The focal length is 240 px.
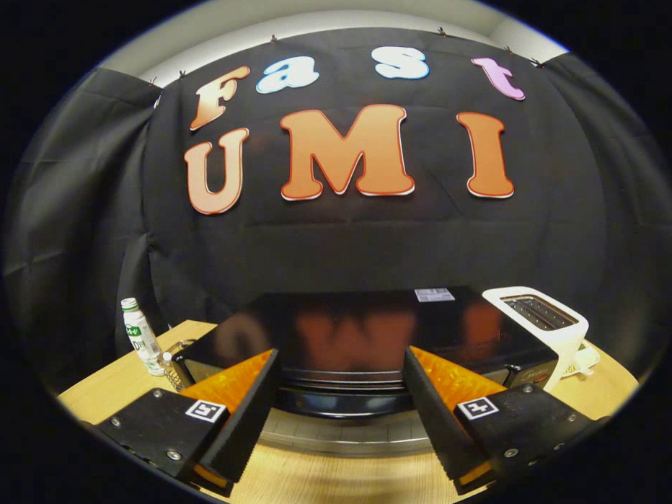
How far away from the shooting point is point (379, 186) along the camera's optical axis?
538 millimetres

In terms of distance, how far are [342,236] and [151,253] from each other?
719 mm

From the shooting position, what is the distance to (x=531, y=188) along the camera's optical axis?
46.1 cm

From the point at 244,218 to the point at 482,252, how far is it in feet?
2.092

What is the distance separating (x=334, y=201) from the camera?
0.564 m

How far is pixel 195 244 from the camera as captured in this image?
671 mm

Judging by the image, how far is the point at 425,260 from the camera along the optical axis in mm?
543

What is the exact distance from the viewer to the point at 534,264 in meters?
0.488

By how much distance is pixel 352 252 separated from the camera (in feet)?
1.879

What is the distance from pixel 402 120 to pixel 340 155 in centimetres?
20.0

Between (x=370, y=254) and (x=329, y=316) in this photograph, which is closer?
(x=329, y=316)

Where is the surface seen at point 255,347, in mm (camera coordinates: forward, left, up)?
(172, 67, -90)

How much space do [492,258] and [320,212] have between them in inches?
18.21

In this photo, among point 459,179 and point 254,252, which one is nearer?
point 459,179

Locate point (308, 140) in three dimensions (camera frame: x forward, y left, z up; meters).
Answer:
(0.549, 0.071, 0.332)

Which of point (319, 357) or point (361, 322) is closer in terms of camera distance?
point (319, 357)

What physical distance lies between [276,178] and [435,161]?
0.407m

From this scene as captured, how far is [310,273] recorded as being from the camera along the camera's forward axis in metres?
0.601

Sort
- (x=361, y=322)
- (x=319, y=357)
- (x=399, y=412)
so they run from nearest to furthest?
1. (x=399, y=412)
2. (x=319, y=357)
3. (x=361, y=322)

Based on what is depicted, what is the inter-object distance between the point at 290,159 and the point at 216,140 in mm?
291

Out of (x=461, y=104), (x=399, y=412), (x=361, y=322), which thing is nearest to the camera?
(x=399, y=412)

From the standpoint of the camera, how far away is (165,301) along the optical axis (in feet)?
2.343

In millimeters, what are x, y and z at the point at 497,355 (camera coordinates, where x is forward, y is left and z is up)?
(126, -118, -86)
